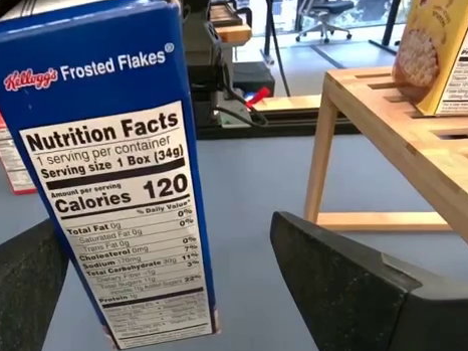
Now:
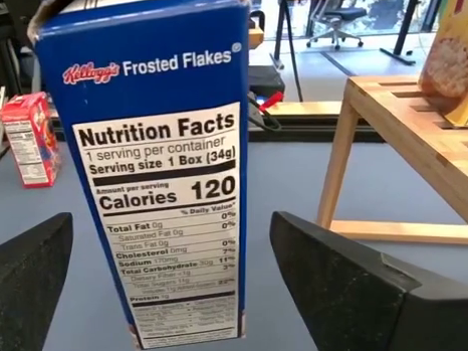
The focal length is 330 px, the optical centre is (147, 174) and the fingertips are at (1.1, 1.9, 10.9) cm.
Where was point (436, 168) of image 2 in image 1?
[407, 157]
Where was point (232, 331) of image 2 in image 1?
[206, 327]
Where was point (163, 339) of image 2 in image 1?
[138, 339]
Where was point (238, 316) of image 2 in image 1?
[210, 312]
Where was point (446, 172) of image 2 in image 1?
[416, 161]
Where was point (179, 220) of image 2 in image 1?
[136, 219]
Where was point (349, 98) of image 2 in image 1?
[328, 91]
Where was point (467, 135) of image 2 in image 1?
[436, 123]
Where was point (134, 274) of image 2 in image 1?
[99, 275]
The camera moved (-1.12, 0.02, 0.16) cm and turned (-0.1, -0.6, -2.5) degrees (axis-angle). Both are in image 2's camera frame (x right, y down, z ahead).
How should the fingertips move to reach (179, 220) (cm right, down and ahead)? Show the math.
In image 1: (136, 219)
Lens distortion: small
With the camera's turn undone = (136, 219) rotated by (0.1, 0.6, 2.5) degrees = (138, 218)
Parallax in x = 138 − 179 = -41 px
Pixels from centre = 138 − 147 = -9 px
Depth = (focal length × move right − pixels from centre × move ahead) / parallax = (330 × (-1.12) − (-9) × 0.16) / (-41) = (-369.6 − (-1.44)) / (-41) = -368.16 / (-41) = 9.0 cm
Right of the camera = (x − centre x) × depth / focal length = (179 − 147) × 9.0 / 330 = 0.9 cm
Down from the camera = (y − centre y) × depth / focal length = (220 − 174) × 9.0 / 330 = 1.3 cm
Offset = (right, down, depth) − fingertips = (0.9, 1.3, 9.0) − (1.1, 1.9, 10.9) = (-0.2, -0.6, -1.9) cm
Between the fingers? maybe
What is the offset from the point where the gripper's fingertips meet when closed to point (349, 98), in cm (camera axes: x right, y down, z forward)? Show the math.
In image 1: (328, 91)
Lens distortion: small, but the point shifts too little to triangulate reliably
Depth by eye ≈ 27.7 cm
Right of the camera ≈ 17.2 cm
Down from the camera ≈ -6.5 cm
Offset = (right, down, depth) − fingertips = (17.2, -6.5, 27.7) − (1.1, 1.9, 10.9) = (16.1, -8.4, 16.8) cm
Between the fingers? no
